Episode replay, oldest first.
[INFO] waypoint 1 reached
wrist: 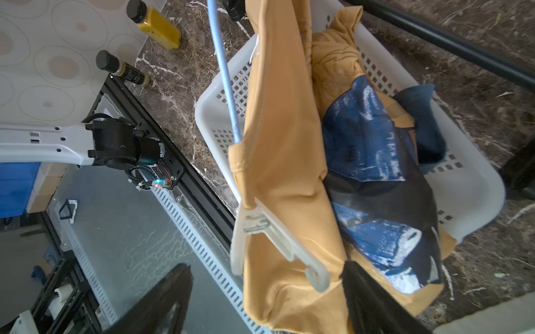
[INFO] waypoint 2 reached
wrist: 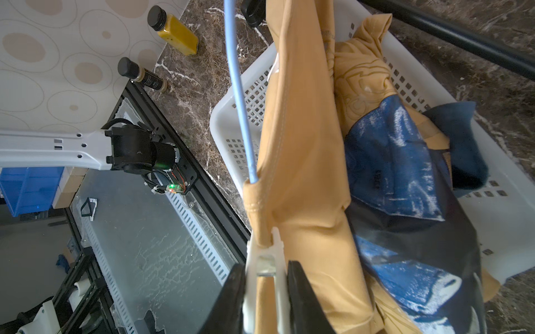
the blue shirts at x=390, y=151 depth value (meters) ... 0.146
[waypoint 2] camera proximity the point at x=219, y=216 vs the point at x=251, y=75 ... point at x=251, y=75
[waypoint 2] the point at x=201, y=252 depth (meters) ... 0.441
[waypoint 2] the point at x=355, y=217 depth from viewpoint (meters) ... 0.144
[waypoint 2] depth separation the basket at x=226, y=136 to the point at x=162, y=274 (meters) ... 0.168
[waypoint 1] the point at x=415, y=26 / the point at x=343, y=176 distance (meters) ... 0.278
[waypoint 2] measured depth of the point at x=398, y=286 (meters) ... 0.132
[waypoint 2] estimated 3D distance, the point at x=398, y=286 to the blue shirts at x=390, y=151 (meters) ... 0.092
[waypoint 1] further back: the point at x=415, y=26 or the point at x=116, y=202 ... point at x=116, y=202
